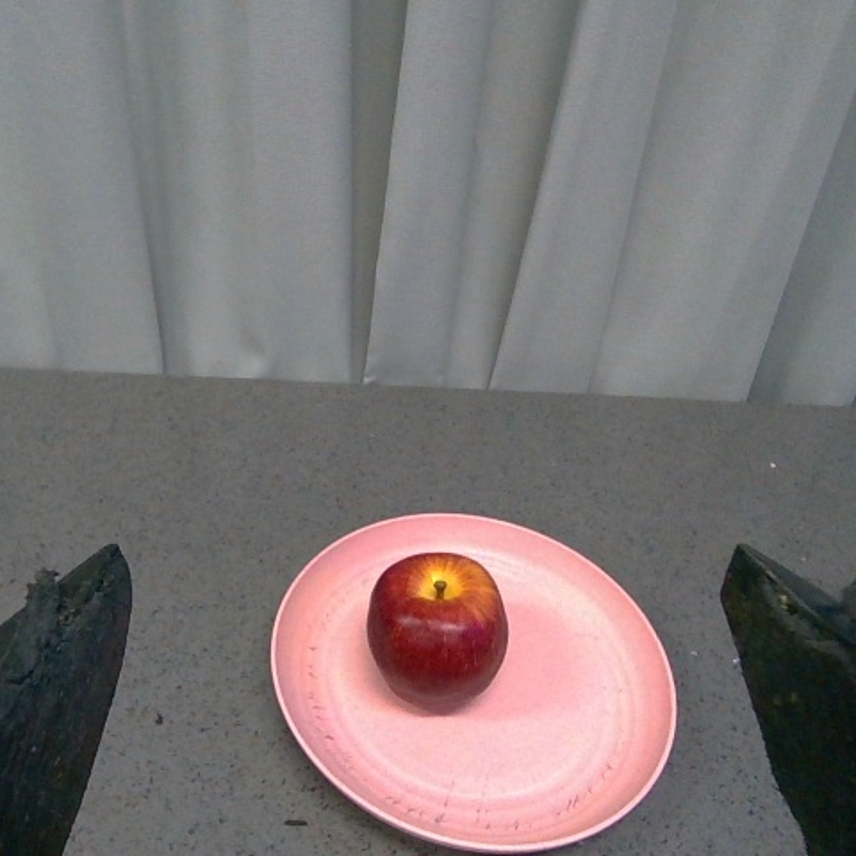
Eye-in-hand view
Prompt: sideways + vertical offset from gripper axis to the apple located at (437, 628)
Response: Right by 3.3 cm and down by 19.9 cm.

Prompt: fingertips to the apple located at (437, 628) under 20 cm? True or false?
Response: False.

